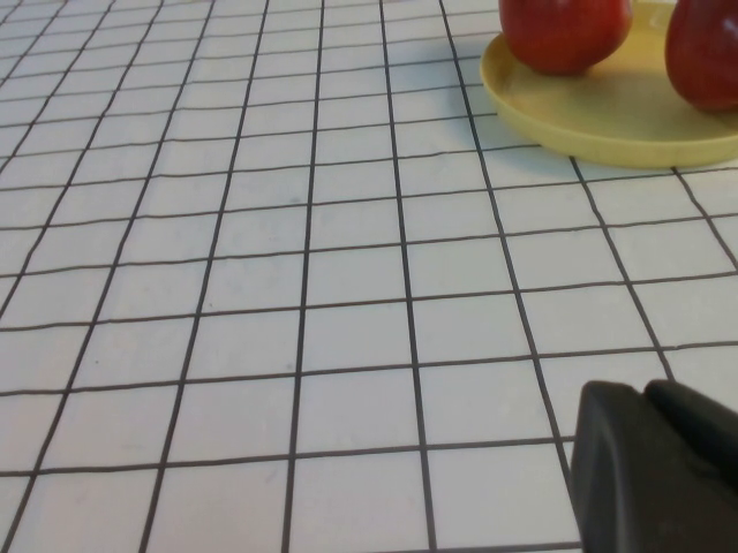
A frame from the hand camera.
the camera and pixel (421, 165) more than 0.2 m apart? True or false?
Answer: true
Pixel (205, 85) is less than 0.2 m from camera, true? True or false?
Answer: false
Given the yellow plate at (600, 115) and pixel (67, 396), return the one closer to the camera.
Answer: pixel (67, 396)
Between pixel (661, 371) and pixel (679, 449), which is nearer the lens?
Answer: pixel (679, 449)
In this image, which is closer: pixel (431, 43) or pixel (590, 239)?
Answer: pixel (590, 239)
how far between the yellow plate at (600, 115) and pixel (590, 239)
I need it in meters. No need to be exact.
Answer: 0.11 m
